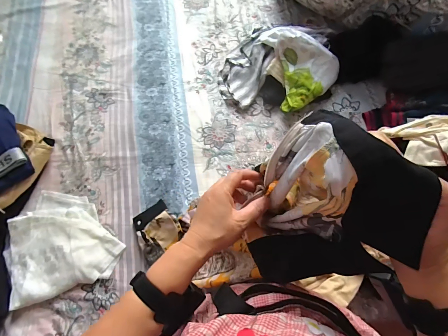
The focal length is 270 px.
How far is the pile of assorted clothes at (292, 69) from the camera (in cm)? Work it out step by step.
Opposite edges: (220, 72), (339, 72)
True span ~ 36.7 cm
Span in the image = 339 - 220 = 119 px
Distance = focal length * true span / span in the image = 270 * 36.7 / 119 = 83.3 cm
